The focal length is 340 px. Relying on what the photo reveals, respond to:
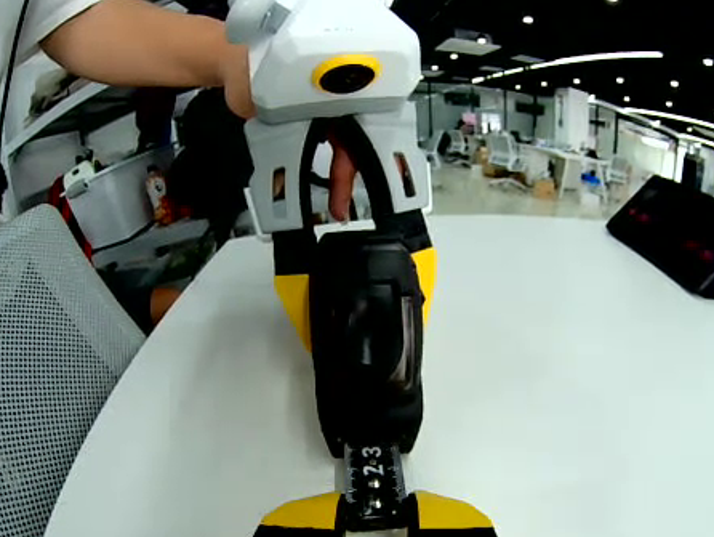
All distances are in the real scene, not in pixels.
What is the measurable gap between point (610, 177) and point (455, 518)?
16.909 ft

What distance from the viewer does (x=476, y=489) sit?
0.11 metres

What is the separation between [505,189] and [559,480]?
4093 millimetres

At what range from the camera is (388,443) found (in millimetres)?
124

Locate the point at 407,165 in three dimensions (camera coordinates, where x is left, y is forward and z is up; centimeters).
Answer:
(-2.7, 17.9, 5.7)

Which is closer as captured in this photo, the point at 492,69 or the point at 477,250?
the point at 477,250

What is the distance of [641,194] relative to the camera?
378 millimetres

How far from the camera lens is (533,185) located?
3.68 m

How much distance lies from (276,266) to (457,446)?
12.5 centimetres

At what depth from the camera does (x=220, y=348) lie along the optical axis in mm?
226

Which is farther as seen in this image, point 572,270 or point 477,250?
point 477,250

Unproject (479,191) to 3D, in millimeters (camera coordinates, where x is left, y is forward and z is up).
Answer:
(-1373, 3654, 916)

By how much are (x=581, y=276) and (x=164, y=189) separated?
112.6cm

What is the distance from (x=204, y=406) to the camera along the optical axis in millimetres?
173

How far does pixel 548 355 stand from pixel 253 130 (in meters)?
0.22

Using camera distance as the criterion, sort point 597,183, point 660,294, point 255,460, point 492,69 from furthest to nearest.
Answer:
point 492,69, point 597,183, point 660,294, point 255,460

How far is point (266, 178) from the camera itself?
0.542ft

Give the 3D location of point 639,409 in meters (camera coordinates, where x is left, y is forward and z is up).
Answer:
(-0.164, 0.133, -0.074)

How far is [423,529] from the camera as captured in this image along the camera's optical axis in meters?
0.07

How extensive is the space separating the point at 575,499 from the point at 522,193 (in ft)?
13.37

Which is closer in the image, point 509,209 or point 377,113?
point 377,113

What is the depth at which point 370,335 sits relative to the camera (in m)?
0.12

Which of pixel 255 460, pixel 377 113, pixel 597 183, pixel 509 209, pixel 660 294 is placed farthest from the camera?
pixel 597 183
